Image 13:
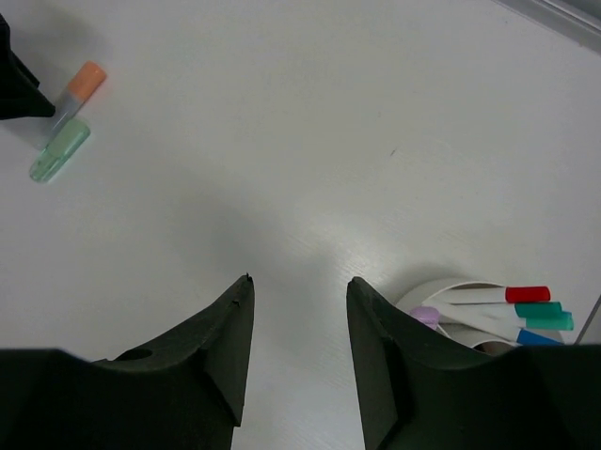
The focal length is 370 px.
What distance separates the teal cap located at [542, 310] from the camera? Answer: 28.3 cm from the camera.
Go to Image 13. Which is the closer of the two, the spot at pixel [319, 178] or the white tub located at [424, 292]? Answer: Looks like the white tub located at [424, 292].
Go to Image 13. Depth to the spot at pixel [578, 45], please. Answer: Roughly 41.3 cm from the viewpoint.
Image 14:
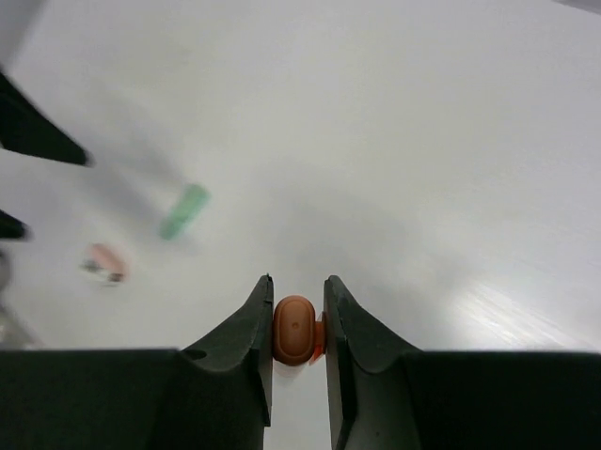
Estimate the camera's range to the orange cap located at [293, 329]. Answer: 12.0 cm from the camera.
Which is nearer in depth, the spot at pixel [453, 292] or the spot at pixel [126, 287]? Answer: The nearer one is the spot at pixel [453, 292].
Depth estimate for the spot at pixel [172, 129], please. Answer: Maybe 52.4 cm.
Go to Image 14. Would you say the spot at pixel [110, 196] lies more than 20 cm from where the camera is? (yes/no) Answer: yes
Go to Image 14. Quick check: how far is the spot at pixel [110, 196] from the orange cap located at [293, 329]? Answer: Looks like 51.5 cm.
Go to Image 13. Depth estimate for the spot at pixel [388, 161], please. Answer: The camera is 41.1 cm from the spot at pixel [388, 161].
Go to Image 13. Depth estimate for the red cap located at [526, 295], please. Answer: That's 28.9 cm.
